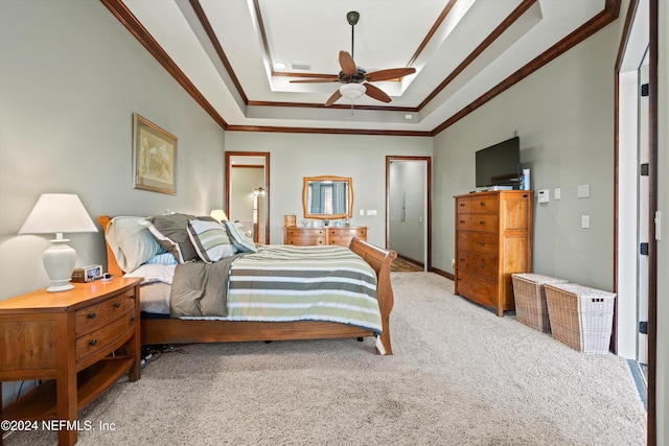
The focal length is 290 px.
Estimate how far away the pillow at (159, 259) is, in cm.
229.1
